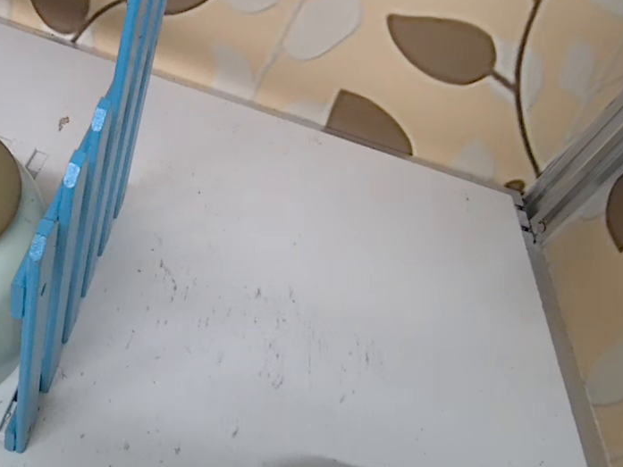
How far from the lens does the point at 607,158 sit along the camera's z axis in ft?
2.19

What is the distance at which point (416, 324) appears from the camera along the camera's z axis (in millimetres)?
514

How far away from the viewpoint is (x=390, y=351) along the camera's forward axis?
48.2 centimetres

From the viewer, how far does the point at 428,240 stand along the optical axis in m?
0.59

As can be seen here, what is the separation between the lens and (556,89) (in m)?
0.66

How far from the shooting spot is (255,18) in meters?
0.58

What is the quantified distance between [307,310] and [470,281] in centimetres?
17.0

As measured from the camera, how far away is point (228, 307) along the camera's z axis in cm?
43.9

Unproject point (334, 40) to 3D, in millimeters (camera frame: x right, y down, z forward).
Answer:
(14, -166, 601)

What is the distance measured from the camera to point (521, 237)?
0.65 meters

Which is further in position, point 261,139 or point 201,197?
point 261,139

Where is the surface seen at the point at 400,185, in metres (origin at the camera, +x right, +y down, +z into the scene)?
(0.076, -0.042, 0.631)

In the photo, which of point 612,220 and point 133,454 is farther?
point 612,220

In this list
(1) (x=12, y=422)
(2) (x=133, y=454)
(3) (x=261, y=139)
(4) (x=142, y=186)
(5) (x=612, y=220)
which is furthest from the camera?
(5) (x=612, y=220)

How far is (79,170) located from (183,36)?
37.4 cm

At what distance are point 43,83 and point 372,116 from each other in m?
0.33

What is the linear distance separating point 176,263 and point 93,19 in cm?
26.3

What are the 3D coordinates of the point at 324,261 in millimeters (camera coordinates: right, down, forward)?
(5, 22, 514)

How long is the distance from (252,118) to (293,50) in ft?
0.23

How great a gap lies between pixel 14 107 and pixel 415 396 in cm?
38.6

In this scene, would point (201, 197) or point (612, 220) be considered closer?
point (201, 197)

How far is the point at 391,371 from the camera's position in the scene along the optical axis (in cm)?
47.0

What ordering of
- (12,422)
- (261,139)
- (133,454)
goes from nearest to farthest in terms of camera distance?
(12,422) → (133,454) → (261,139)
